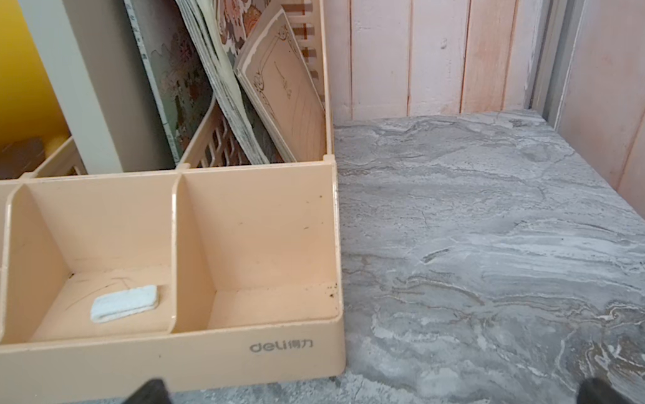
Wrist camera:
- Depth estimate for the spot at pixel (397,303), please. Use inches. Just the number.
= 11.3
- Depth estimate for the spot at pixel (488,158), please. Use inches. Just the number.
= 16.5
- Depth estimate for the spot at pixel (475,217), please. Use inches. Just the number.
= 13.8
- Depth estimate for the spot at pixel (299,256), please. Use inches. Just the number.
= 10.8
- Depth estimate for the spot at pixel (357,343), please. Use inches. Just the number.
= 10.5
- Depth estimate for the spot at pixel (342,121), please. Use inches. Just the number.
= 20.5
